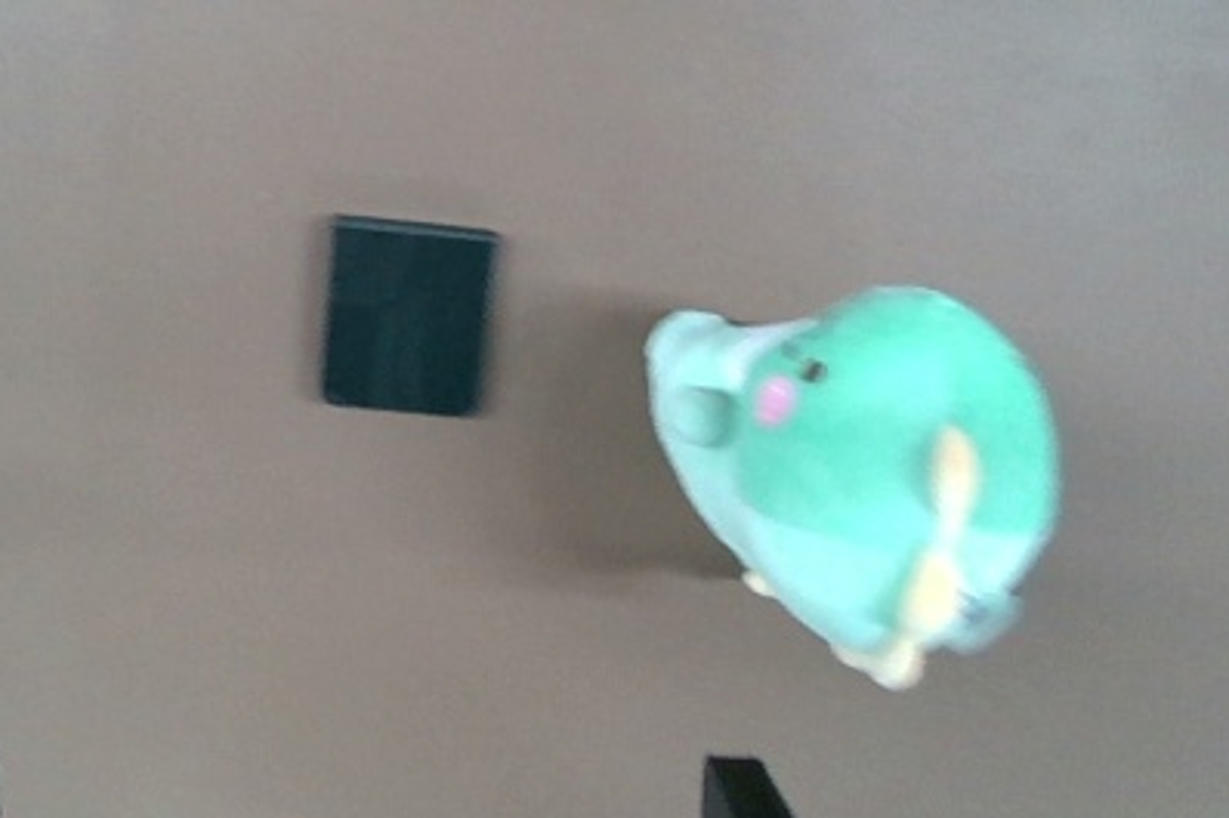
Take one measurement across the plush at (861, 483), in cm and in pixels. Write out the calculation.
Physical span: about 12.9 cm
Opposite edges: (840, 302), (886, 685)
Span in pixels = sqrt((886 - 840)^2 + (685 - 302)^2) = 386 px
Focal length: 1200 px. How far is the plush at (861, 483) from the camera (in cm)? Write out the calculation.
Depth = focal length * physical span / span in pixels = 1200 * 12.9 / 386 = 40.1 cm
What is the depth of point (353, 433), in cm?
55.1
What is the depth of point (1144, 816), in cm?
59.6
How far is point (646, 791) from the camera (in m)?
0.589
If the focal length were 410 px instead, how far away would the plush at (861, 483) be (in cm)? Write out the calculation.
Depth = focal length * physical span / span in pixels = 410 * 12.9 / 386 = 13.7 cm
